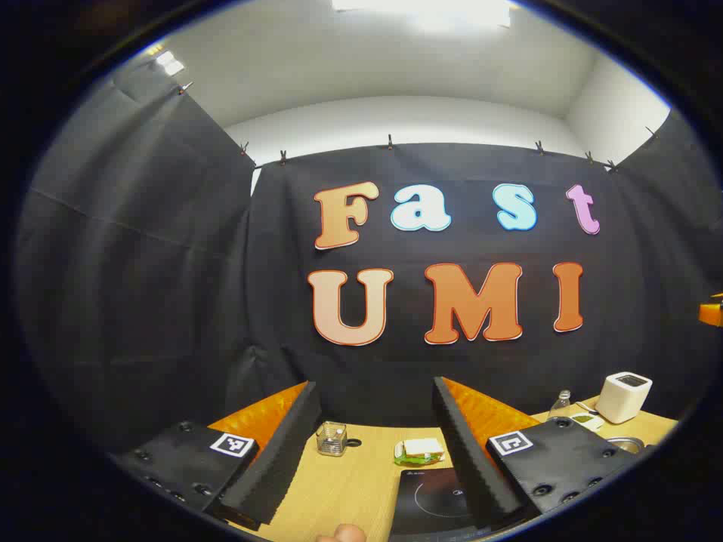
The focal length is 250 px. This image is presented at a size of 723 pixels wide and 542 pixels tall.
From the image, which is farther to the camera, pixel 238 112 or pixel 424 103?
pixel 238 112

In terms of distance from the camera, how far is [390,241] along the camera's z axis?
35.28 inches

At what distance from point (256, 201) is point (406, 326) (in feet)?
2.93

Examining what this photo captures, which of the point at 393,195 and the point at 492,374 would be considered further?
the point at 393,195

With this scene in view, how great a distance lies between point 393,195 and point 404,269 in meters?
0.36

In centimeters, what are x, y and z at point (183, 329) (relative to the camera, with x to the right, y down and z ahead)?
(-52.5, 19.1, 55.1)

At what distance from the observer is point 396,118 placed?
1.78 meters

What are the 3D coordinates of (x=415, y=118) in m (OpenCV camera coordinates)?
(0.471, -1.561, 1.731)

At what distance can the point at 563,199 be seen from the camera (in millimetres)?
759

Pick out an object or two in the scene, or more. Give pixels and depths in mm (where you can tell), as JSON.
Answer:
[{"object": "white box-shaped appliance", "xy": [625, 396]}, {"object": "clear bottle", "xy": [561, 405]}, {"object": "small glass jar", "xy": [332, 438]}, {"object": "induction cooktop", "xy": [432, 503]}, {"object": "green-and-white packet", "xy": [419, 451], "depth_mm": 471}, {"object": "wooden table", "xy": [355, 490]}]

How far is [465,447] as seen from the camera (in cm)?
6.5

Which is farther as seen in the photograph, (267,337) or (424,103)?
(424,103)

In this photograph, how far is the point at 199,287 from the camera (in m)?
0.65

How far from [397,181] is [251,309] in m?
0.85

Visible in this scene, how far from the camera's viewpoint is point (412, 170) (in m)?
0.95

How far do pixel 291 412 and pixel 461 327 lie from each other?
0.79m

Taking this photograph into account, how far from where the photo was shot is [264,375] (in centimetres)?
84.7

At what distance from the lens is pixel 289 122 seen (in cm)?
211.7
